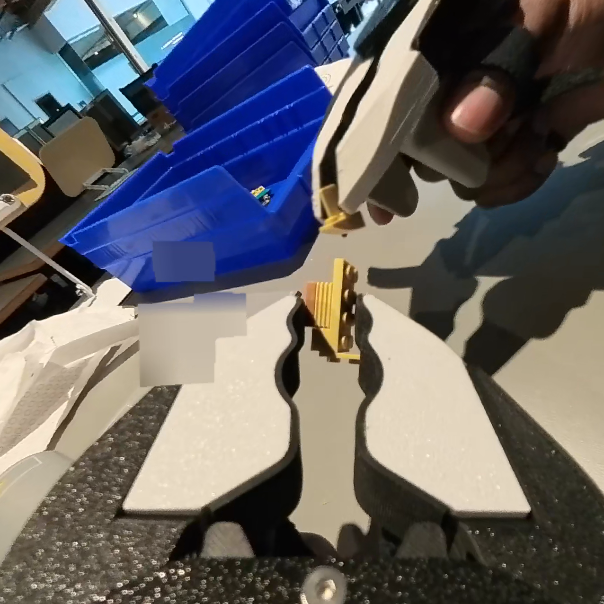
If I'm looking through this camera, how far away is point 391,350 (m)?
It's about 0.096 m away.
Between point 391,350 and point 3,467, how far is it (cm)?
That's roughly 40.0 cm.
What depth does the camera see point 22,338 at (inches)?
16.5 in, roughly.
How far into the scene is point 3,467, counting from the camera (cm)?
About 34.5 cm.
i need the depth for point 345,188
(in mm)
Looks like 141 mm.
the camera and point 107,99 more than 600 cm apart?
No
